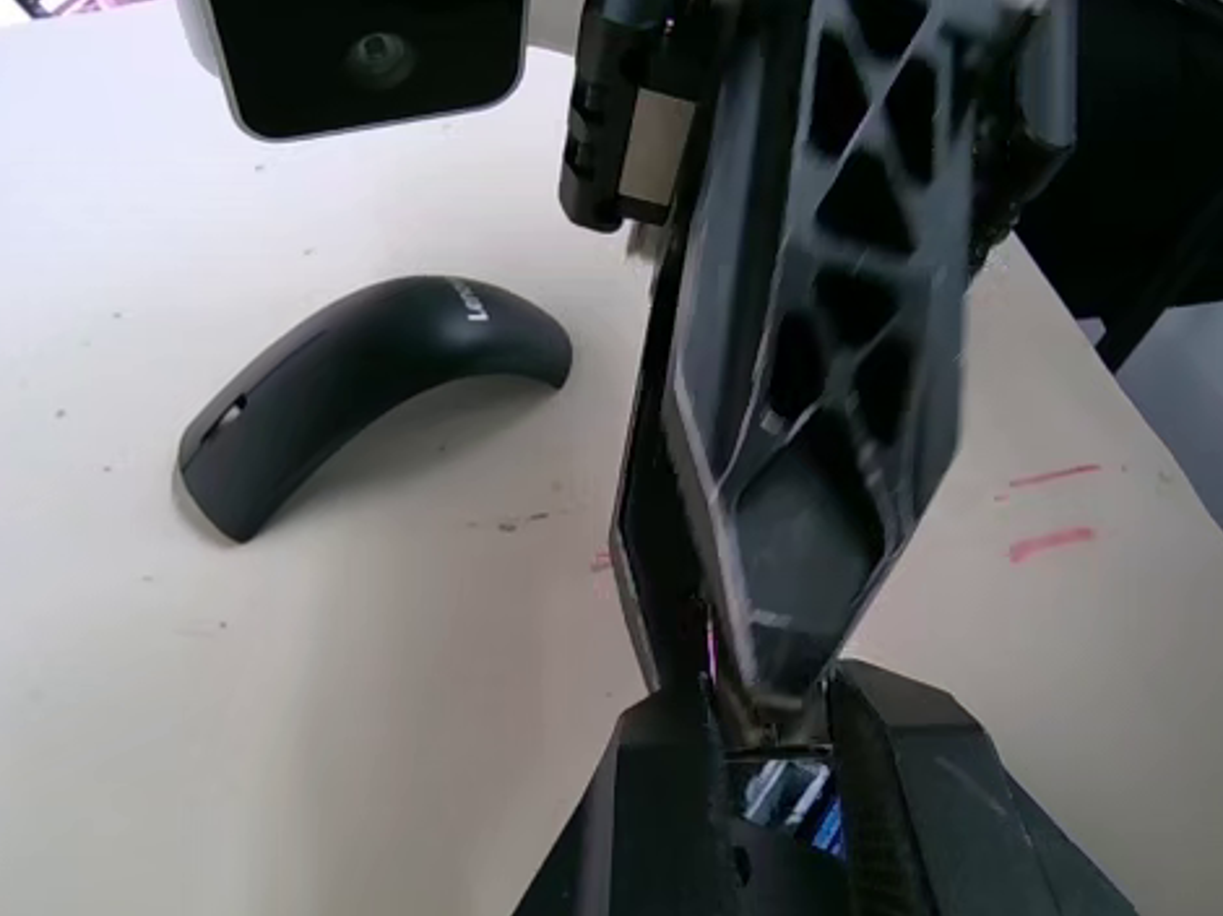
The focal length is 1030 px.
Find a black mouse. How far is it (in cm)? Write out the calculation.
Pixel: (407, 336)
Endpoints: (183, 475), (530, 303)
Size in the image = sqrt((530 - 183)^2 + (475 - 303)^2) = 387 px
True size ≈ 10.8 cm
Distance from the camera = focal length * true size / size in the image = 1030 * 10.8 / 387 = 28.7 cm
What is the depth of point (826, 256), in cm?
8.7
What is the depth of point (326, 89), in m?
0.141
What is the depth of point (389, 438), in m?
0.292
